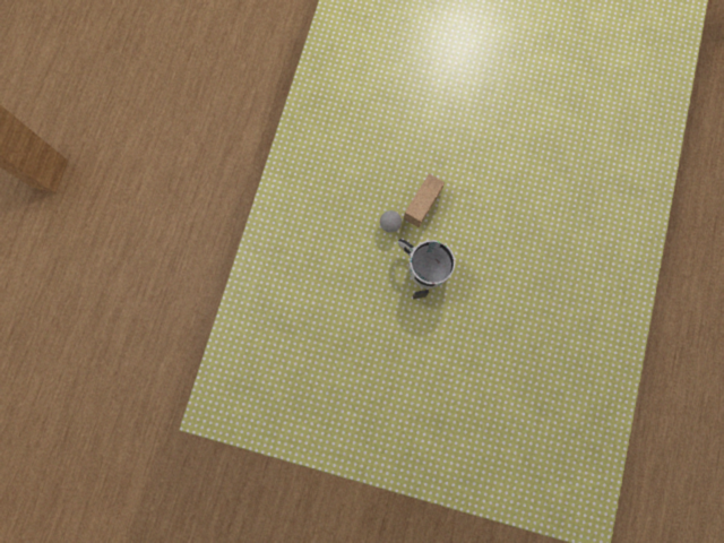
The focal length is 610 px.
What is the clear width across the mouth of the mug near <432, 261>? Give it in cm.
8
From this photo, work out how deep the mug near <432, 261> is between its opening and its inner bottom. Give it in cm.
7
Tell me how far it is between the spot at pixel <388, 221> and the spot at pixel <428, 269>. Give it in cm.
12
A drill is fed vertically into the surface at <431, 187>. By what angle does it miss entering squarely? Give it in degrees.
1
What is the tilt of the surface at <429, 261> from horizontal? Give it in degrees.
0
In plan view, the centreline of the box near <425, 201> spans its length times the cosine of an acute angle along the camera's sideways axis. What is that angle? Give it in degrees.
59
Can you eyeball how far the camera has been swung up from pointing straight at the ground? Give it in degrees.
12
